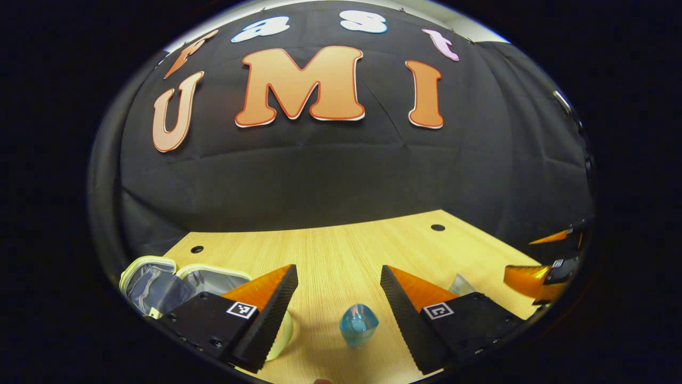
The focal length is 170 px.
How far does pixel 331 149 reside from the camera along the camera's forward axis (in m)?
0.478

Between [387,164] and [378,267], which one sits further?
[387,164]

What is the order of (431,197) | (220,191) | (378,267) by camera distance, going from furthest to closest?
(431,197) → (220,191) → (378,267)

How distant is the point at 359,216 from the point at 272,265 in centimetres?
33.3

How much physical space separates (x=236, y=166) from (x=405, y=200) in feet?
1.909

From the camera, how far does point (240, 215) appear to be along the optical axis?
1.740 ft

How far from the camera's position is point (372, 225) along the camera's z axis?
1.855ft

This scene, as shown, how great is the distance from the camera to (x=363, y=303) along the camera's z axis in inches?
10.04

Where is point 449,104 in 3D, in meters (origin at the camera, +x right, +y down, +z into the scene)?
(0.404, -0.382, 0.444)

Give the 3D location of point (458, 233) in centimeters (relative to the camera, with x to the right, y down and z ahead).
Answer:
(39.8, 14.4, 46.2)

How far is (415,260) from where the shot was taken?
371 millimetres

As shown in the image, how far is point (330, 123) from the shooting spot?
0.438m

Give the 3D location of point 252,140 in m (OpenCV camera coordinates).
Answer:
(-0.254, -0.181, 0.424)

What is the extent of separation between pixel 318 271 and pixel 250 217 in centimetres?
34.3

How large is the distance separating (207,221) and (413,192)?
2.617ft

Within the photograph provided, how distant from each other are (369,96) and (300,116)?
206 mm

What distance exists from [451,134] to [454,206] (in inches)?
13.93

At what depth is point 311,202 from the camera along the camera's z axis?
0.547 meters

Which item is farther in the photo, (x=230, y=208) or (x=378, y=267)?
(x=230, y=208)

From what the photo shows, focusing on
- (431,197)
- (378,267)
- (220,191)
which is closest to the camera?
(378,267)

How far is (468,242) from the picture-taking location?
0.403 m

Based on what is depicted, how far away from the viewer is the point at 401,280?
110mm

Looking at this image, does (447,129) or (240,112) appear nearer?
(240,112)
